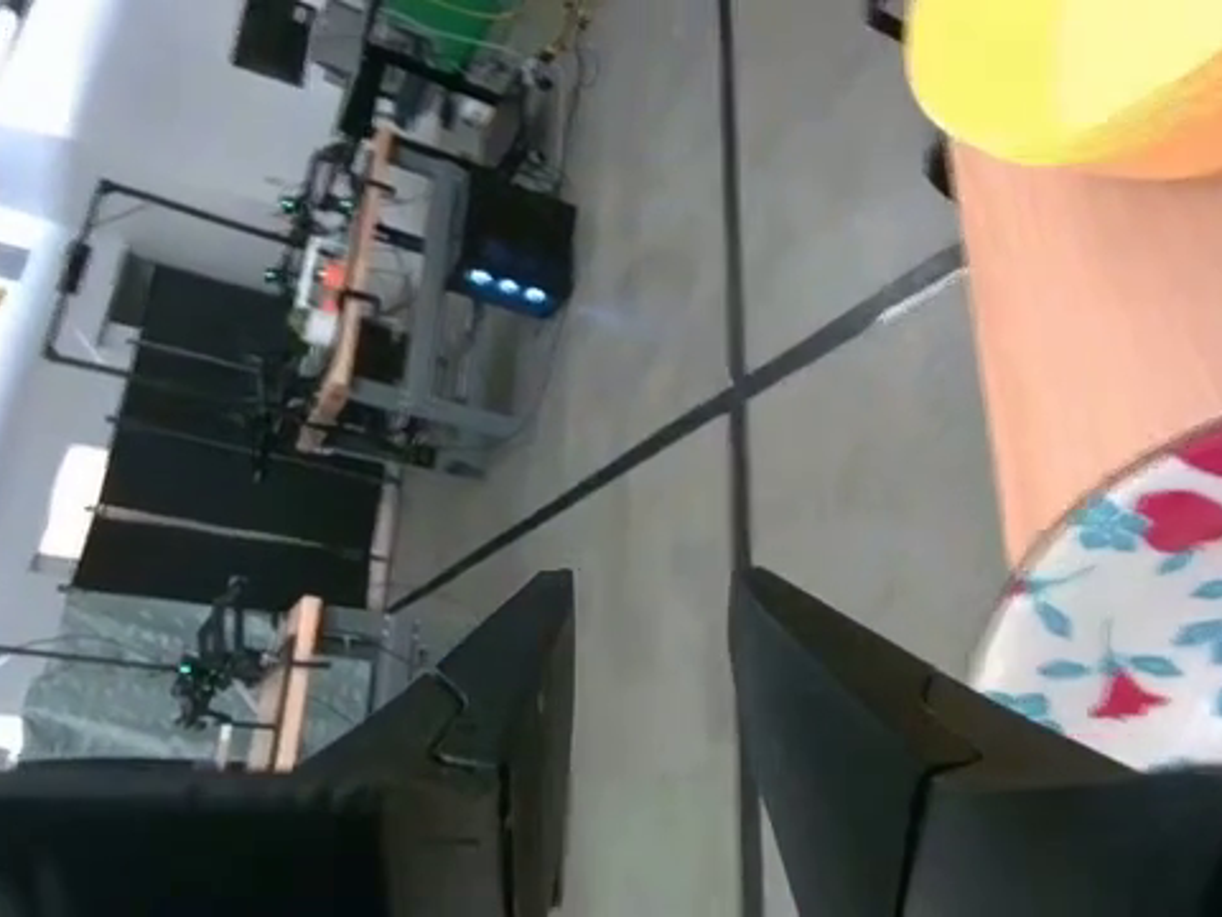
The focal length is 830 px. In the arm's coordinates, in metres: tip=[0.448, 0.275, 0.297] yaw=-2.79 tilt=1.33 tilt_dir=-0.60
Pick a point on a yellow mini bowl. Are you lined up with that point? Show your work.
Yellow mini bowl: pixel (1202, 64)
Spot straight below the gripper: (1094, 681)
Error right in the picture ≈ 0.051 m
Error up in the picture ≈ 0.113 m
Picture right, in the arm's axes = (cos(yaw), sin(yaw)) = (cos(-2.79), sin(-2.79)) = (-0.939, -0.344)
Picture up, in the arm's axes = (-sin(yaw), cos(yaw)) = (0.344, -0.939)
Move = error right × picture right + error up × picture up = 0.051 × (-0.939, -0.344) + 0.113 × (0.344, -0.939) = (-0.009, -0.124) m
Goal = tip + move = (0.448, 0.275) + (-0.009, -0.124) = (0.439, 0.151) m
Distance to move = √((-0.009)² + (-0.124)²) = 0.124 m
Lined up (within 0.02 m)? 0.124 ≥ 0.02, so no
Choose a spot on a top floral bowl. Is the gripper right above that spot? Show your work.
Top floral bowl: pixel (1185, 645)
Spot straight below the gripper: (1094, 681)
Error right in the picture ≈ 0.011 m
Error up in the picture ≈ 0.003 m
Picture right, in the arm's axes = (cos(yaw), sin(yaw)) = (cos(-2.79), sin(-2.79)) = (-0.939, -0.344)
Picture up, in the arm's axes = (-sin(yaw), cos(yaw)) = (0.344, -0.939)
Move = error right × picture right + error up × picture up = 0.011 × (-0.939, -0.344) + 0.003 × (0.344, -0.939) = (-0.009, -0.007) m
Goal = tip + move = (0.448, 0.275) + (-0.009, -0.007) = (0.439, 0.268) m
Distance to move = √((-0.009)² + (-0.007)²) = 0.011 m
Lined up (within 0.02 m)? 0.011 < 0.02, so yes
